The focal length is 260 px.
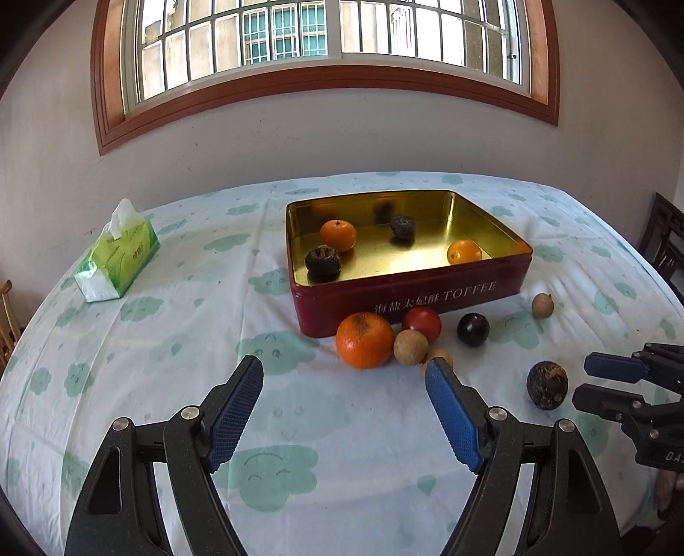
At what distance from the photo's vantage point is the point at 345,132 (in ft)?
2.00

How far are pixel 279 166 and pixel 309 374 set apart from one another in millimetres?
628

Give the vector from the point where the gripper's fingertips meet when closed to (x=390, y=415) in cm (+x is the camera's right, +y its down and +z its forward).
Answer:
(3.1, 4.8, 2.7)

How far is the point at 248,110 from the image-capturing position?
1.765 ft

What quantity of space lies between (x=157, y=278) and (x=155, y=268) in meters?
0.03

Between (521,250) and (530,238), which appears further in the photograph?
(530,238)

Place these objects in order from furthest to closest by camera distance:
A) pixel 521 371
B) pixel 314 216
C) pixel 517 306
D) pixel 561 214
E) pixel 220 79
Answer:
pixel 220 79, pixel 561 214, pixel 314 216, pixel 517 306, pixel 521 371

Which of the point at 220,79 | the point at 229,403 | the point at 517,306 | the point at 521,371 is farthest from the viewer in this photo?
the point at 220,79

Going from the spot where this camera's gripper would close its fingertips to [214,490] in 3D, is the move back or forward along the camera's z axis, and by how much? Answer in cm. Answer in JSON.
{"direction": "back", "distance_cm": 8.5}

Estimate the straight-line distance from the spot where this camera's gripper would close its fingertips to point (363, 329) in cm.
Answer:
4.9

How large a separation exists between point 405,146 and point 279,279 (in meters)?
0.59

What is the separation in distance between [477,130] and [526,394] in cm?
77.5

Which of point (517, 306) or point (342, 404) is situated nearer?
point (342, 404)

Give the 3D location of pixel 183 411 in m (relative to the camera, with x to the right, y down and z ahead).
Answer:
(-0.052, 0.040, 0.068)

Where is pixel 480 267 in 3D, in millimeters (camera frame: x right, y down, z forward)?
(117, -20, 203)

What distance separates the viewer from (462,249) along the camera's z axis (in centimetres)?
25.6

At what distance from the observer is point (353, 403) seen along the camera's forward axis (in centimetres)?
16.6

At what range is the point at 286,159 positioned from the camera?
0.64 meters

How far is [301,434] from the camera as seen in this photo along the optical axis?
0.15 meters

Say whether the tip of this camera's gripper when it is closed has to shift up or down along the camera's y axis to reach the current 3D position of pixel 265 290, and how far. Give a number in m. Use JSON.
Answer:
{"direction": "up", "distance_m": 0.034}

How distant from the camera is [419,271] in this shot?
0.19 metres

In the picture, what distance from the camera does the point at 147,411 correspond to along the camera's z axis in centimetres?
14.9

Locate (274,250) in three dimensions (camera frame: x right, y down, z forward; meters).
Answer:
(-0.088, -0.050, 0.324)

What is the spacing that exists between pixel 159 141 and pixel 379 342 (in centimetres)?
80.4

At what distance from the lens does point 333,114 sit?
577mm

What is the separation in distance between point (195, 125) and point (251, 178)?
239mm
